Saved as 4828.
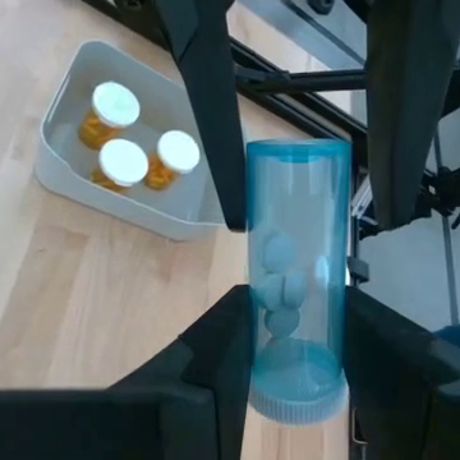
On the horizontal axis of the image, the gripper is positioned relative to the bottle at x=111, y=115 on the right.
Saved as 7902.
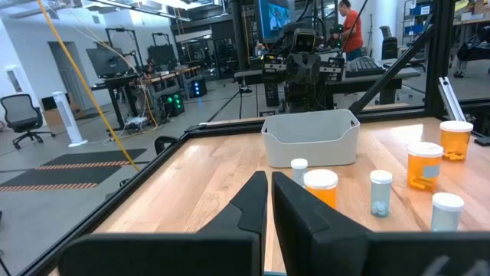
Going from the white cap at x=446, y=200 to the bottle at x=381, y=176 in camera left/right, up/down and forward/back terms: 4 centimeters to the left, 2 centimeters up and 6 centimeters forward.
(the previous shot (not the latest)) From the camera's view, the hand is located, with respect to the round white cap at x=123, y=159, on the right.
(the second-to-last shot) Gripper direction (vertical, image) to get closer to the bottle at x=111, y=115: up.
